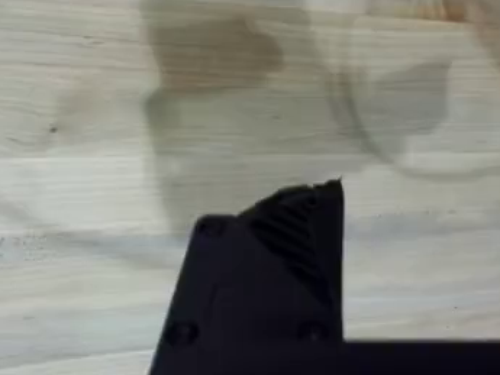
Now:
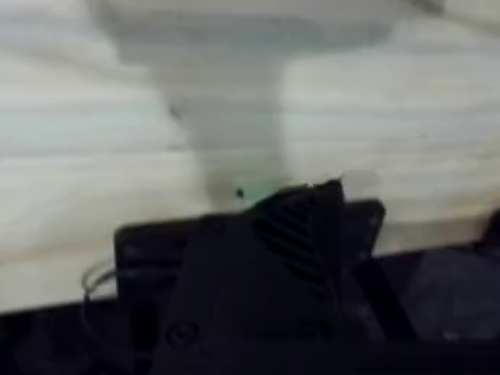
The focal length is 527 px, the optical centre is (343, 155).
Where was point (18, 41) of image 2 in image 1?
[115, 255]
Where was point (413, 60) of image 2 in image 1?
[437, 239]
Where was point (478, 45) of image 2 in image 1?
[493, 221]
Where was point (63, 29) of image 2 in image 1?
[149, 243]
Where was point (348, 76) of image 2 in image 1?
[381, 258]
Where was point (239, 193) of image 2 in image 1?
hidden
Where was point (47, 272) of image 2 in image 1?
out of view
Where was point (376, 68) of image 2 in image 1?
[404, 250]
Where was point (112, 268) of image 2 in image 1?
out of view
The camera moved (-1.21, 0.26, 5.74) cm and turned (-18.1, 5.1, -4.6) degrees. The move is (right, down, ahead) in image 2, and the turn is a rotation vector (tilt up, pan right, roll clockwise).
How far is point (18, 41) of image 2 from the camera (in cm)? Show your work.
Same point in image 1: (115, 255)
Lens distortion: small
Without the rotation = (115, 255) rotated by (18.1, -5.1, 4.6) degrees = (57, 66)
Parallax in x = 57 - 18 = 39 px
Pixels from centre = 57 - 343 = -286 px
Depth = (focal length * move right - pixels from centre * move ahead) / parallax = (527 * (-1.21) - (-286) * 5.74) / 39 = (-637.67 - (-1641.64)) / 39 = 1003.97 / 39 = 25.7 cm
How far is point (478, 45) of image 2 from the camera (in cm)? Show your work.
Same point in image 1: (493, 221)
Lens distortion: small
Without the rotation = (493, 221) rotated by (18.1, -5.1, 4.6) degrees = (445, 63)
Parallax in x = 445 - 478 = -33 px
Pixels from centre = 445 - 343 = 102 px
Depth = (focal length * move right - pixels from centre * move ahead) / parallax = (527 * (-1.21) - 102 * 5.74) / (-33) = (-637.67 - 585.48) / (-33) = -1223.15 / (-33) = 37.1 cm
